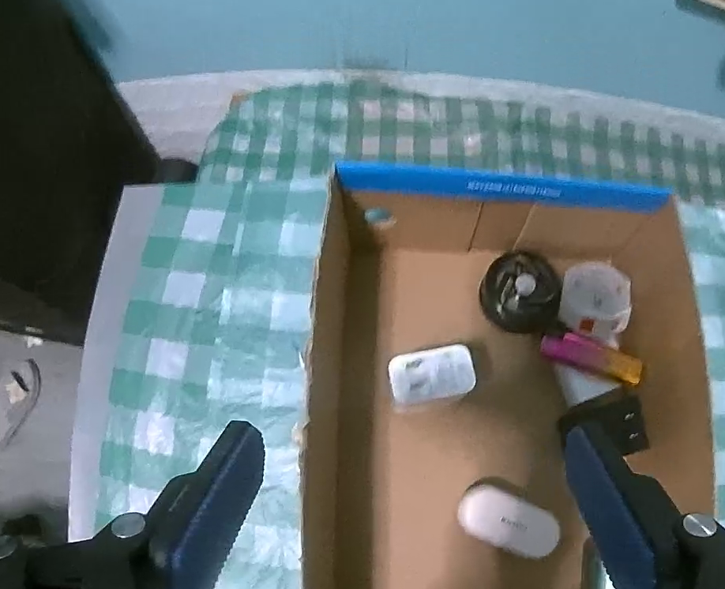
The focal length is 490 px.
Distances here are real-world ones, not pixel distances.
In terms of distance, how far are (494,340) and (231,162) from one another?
25.26 inches

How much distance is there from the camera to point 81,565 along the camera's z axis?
0.204 ft

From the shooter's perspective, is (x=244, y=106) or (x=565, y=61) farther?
(x=244, y=106)

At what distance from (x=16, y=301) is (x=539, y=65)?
3.383ft

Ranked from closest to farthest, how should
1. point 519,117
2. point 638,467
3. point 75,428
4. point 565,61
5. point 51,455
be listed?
1. point 638,467
2. point 75,428
3. point 565,61
4. point 519,117
5. point 51,455

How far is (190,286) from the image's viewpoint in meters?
0.39

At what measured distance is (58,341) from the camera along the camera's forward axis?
1075 mm

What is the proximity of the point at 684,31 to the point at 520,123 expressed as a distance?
0.35 meters

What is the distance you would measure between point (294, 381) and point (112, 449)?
6.53 inches

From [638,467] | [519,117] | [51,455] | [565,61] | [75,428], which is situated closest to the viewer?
[638,467]

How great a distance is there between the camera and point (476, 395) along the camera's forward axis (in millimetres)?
342

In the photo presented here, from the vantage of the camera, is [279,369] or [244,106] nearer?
[279,369]

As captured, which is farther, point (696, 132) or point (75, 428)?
point (696, 132)

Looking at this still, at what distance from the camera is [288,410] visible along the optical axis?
1.140 feet

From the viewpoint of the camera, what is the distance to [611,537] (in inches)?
3.04

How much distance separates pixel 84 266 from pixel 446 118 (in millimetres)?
758

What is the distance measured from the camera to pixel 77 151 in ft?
2.59

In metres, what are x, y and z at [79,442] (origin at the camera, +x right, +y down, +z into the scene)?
(-0.241, 0.122, 0.344)

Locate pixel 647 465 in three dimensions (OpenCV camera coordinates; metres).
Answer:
(0.199, 0.122, 0.283)

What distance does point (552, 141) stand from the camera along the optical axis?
2.605 feet

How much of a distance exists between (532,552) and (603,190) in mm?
244

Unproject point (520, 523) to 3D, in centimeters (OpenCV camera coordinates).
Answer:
(10.2, 15.3, 28.4)

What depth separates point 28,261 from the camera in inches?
27.18
